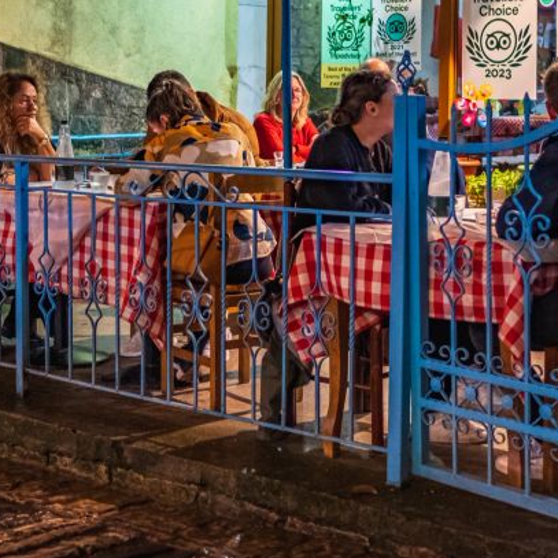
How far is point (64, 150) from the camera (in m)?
9.156
